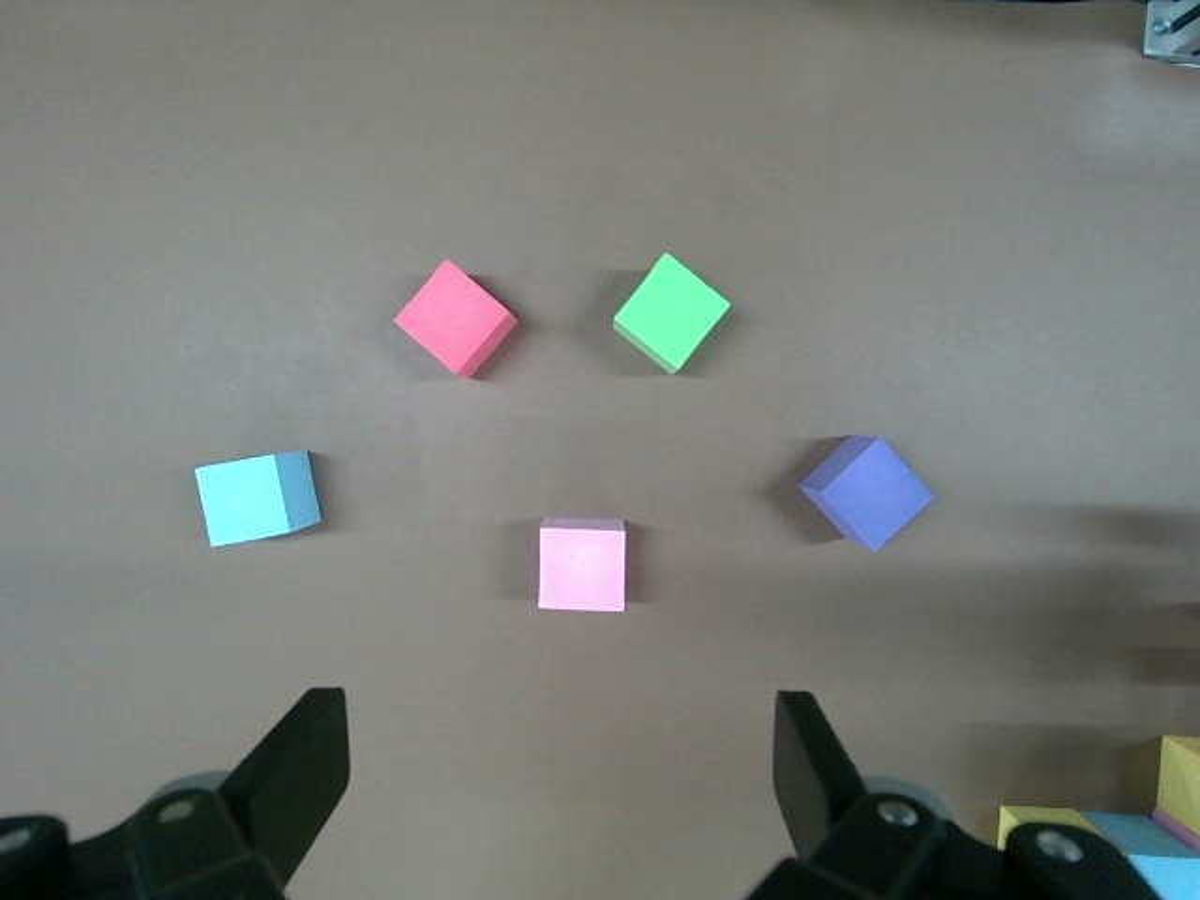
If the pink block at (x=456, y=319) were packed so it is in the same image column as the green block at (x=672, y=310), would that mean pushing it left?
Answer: No.
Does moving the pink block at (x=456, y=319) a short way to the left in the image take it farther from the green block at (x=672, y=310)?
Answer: Yes.
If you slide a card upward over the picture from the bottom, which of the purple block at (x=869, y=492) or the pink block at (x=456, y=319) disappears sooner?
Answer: The purple block.
